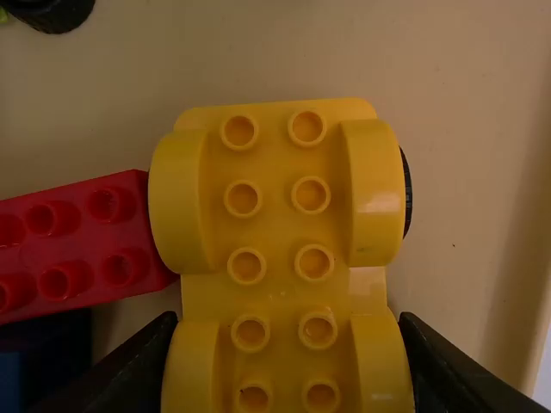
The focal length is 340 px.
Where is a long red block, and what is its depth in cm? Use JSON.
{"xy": [78, 242], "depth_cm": 8.4}
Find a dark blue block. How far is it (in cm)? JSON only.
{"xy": [47, 362], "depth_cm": 8.2}
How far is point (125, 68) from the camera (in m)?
0.103
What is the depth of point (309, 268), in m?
0.078
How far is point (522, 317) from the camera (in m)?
0.096
